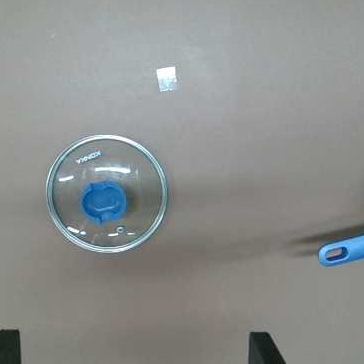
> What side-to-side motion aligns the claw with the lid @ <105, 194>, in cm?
6.3 cm left, roughly.
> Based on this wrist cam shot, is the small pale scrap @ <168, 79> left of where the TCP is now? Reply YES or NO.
NO
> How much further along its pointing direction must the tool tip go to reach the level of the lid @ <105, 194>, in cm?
Approximately 34.6 cm.
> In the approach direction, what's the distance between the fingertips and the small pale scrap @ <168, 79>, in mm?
380 mm or so.
